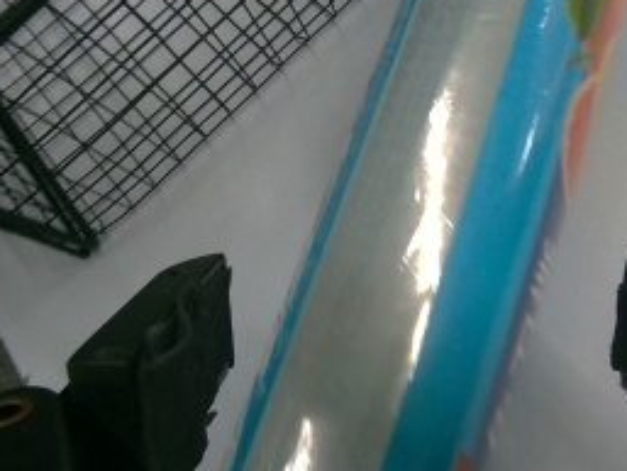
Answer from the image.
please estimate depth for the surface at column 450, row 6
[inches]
4.7 inches.
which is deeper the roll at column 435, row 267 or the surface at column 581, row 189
The surface at column 581, row 189.
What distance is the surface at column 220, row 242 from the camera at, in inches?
7.5 inches.
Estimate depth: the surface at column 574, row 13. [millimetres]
113 millimetres.
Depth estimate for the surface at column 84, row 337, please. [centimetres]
19.7 centimetres.
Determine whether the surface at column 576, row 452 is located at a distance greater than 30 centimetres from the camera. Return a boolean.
False
